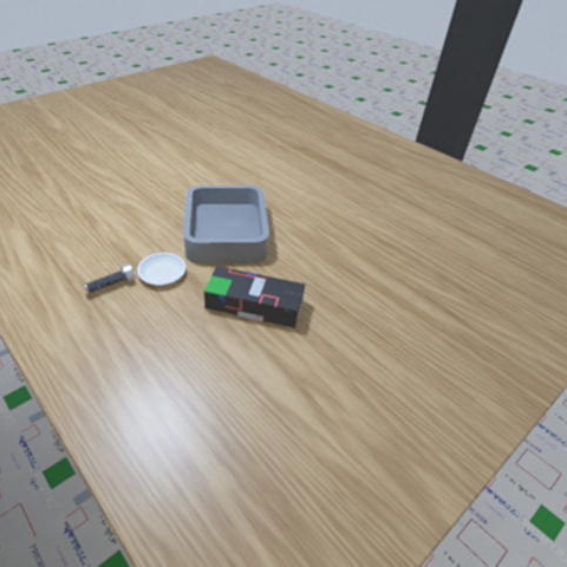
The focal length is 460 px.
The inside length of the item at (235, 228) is 13.7 cm.
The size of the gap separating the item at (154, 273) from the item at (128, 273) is 0.6 cm.
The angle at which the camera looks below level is 43 degrees.
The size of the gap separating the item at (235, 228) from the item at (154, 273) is 1.2 cm.
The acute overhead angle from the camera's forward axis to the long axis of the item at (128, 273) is 48 degrees.
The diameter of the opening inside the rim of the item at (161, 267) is 6.1 cm.
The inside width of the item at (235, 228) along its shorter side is 10.7 cm.
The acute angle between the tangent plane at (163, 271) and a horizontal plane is 0 degrees.
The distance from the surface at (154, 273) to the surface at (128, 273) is 4.1 cm.
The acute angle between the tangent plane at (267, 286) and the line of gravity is 90 degrees.
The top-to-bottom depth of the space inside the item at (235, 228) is 3.1 cm.
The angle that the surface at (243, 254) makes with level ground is 90 degrees.
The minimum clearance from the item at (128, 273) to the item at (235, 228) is 8.4 cm.
